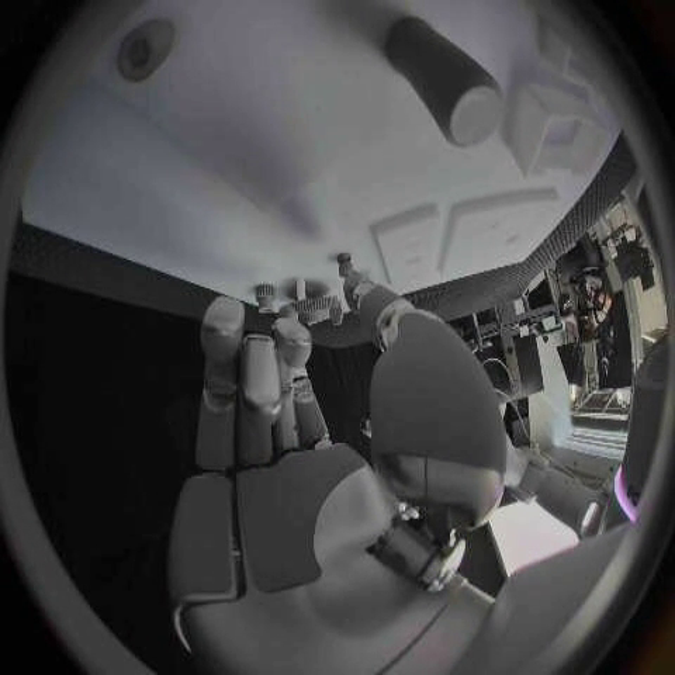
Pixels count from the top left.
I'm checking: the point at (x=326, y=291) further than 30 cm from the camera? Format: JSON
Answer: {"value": false}
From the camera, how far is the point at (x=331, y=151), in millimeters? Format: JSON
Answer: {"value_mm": 67}
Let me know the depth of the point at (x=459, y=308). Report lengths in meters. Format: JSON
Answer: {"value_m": 0.427}
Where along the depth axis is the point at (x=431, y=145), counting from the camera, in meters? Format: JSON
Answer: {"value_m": 0.068}
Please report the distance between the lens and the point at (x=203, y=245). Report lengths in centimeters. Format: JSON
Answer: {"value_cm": 11.3}
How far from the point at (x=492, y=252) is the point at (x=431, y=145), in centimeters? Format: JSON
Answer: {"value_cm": 17.2}
